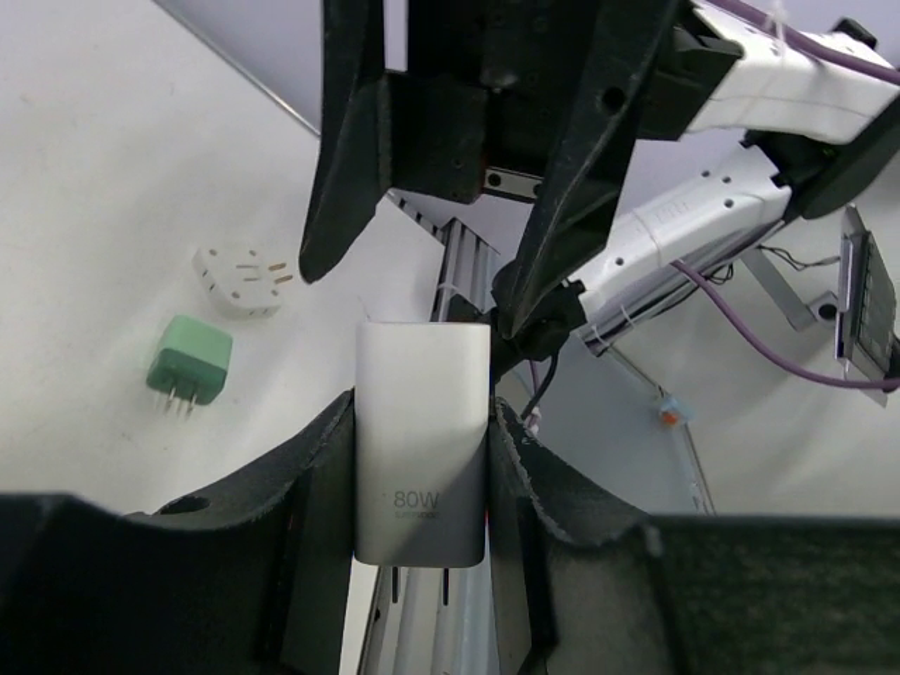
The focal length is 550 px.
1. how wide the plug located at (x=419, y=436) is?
2.9 centimetres.
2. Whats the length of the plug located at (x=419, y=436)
5.4 centimetres.
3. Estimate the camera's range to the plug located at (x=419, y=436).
12.2 centimetres.
